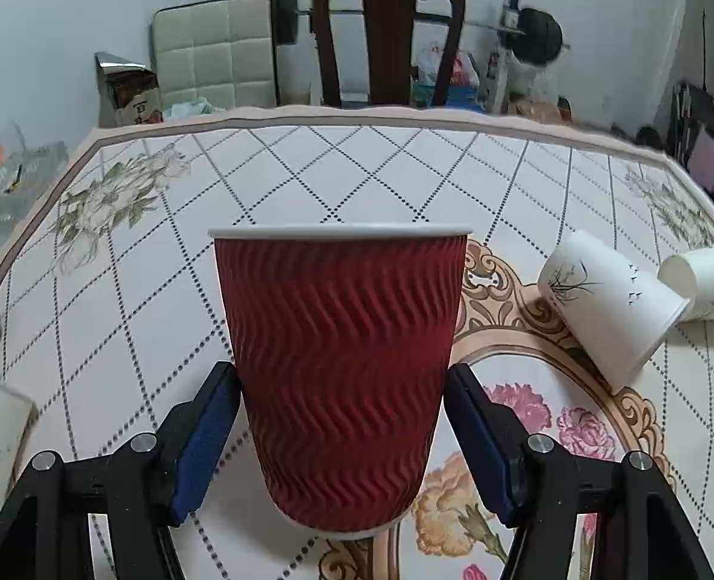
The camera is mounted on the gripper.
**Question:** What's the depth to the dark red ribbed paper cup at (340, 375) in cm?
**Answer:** 8.8 cm

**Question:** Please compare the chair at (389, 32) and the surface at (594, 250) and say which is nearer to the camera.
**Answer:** the surface at (594, 250)

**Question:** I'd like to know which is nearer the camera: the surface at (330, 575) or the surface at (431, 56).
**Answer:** the surface at (330, 575)

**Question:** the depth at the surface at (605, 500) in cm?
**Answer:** 5.9 cm

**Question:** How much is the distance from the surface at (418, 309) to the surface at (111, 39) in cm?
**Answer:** 112.1 cm

